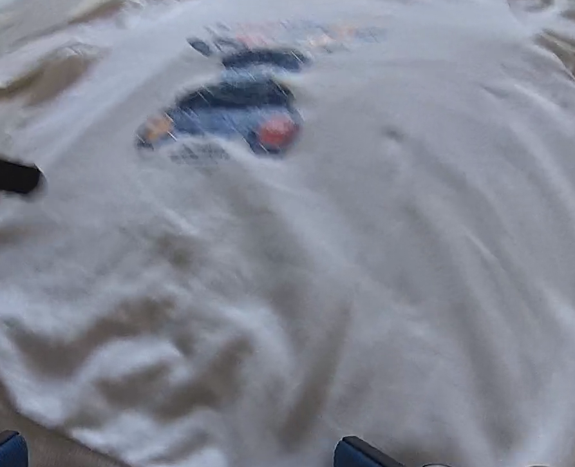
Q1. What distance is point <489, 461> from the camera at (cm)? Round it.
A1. 14 centimetres

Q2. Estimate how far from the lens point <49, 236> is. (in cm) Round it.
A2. 25 centimetres

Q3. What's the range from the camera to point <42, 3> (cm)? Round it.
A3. 63 centimetres

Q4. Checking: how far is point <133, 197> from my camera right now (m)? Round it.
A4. 0.25 metres

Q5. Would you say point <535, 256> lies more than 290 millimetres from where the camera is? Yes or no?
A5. no

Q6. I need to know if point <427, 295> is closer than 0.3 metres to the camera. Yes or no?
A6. yes

